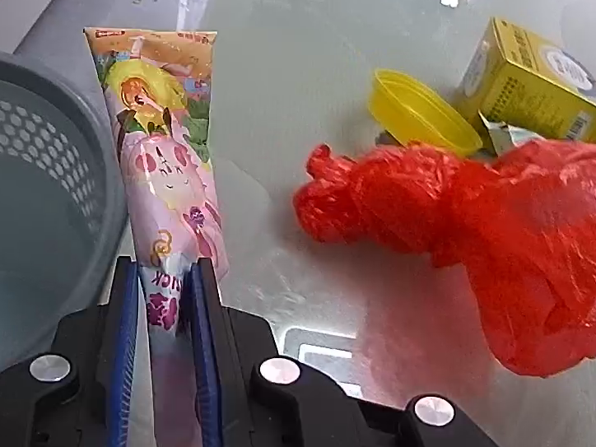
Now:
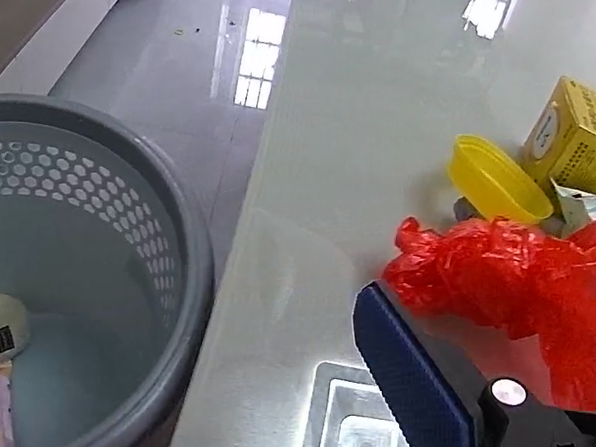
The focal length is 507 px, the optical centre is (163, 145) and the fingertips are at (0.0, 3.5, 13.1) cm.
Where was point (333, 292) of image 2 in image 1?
[252, 225]
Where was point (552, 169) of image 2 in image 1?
[482, 106]
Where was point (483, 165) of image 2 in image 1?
[406, 100]
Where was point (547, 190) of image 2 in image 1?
[477, 126]
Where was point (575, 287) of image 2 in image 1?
[490, 207]
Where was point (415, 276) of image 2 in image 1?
[327, 201]
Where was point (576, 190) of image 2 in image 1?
[506, 124]
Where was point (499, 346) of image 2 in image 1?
[423, 276]
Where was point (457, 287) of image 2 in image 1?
[371, 213]
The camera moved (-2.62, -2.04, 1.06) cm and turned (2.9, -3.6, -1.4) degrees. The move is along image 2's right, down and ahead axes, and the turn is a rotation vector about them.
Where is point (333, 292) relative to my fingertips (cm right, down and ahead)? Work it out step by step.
Match in image 1: (252, 225)
Lens distortion: too large to triangulate
Depth ≈ 22.0 cm
Right of the camera ≈ 8.0 cm
Down from the camera ≈ 6.9 cm
Offset = (right, down, depth) - fingertips = (8.0, 6.9, 22.0) - (0.0, 3.5, 13.1) = (8.0, 3.4, 8.9) cm
Between the fingers? no
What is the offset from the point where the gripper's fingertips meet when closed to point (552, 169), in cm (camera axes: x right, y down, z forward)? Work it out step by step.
Match in image 1: (482, 106)
Lens distortion: too large to triangulate
Depth ≈ 23.9 cm
Right of the camera ≈ 23.6 cm
Down from the camera ≈ 1.5 cm
Offset = (right, down, depth) - fingertips = (23.6, 1.5, 23.9) - (0.0, 3.5, 13.1) = (23.6, -2.0, 10.8) cm
Between the fingers? no
